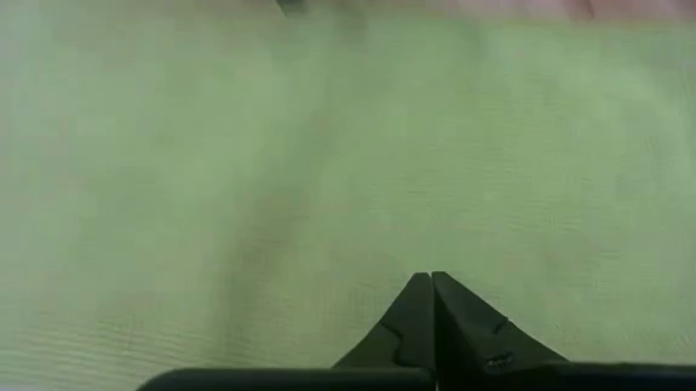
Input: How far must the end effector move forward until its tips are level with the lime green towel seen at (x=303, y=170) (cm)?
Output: 4.0
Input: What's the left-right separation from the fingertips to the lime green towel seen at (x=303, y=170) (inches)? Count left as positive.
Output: +1.6
